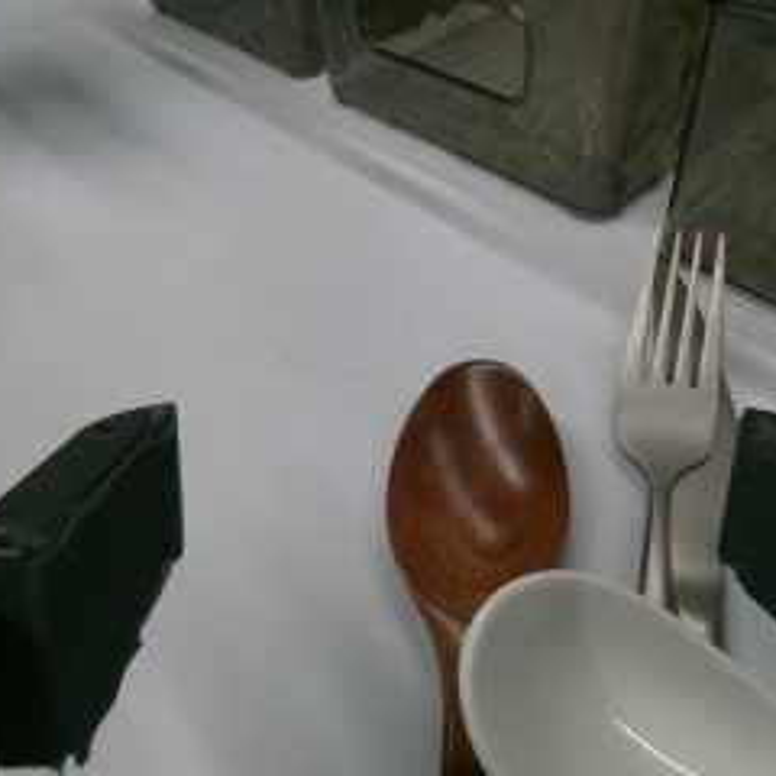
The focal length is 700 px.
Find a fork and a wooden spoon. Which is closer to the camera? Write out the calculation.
Fork: pixel (670, 379), depth ≈ 18.3 cm
Wooden spoon: pixel (480, 499), depth ≈ 15.5 cm
Depths: 15.5 < 18.3
Answer: wooden spoon
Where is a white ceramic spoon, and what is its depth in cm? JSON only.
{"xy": [596, 690], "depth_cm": 11.9}
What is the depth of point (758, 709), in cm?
11.6
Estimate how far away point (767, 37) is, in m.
0.16
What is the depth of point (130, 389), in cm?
20.7
